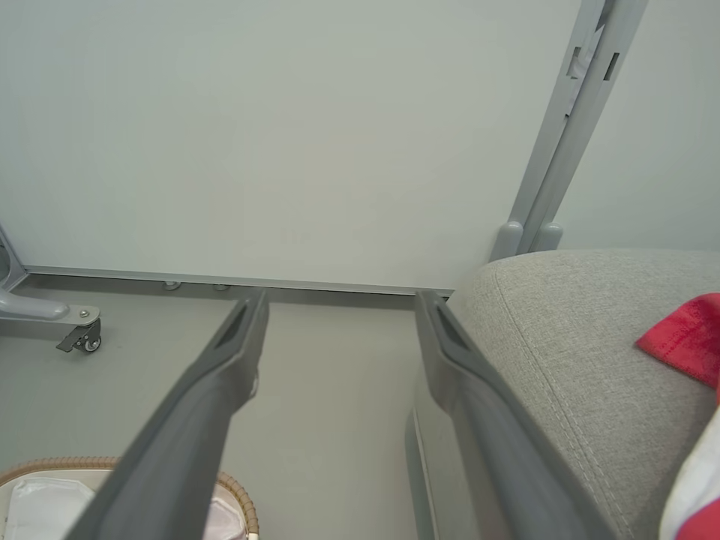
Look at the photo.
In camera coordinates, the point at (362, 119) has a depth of fifty-four centimetres.
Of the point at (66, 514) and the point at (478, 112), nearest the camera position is the point at (66, 514).
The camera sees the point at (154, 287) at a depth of seventy-eight centimetres.
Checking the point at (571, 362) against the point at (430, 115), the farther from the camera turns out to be the point at (430, 115).
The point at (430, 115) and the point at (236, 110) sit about twenty-eight centimetres from each other.
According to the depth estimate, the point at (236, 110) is fifty-two centimetres from the camera.
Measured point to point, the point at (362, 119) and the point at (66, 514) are sixty centimetres apart.
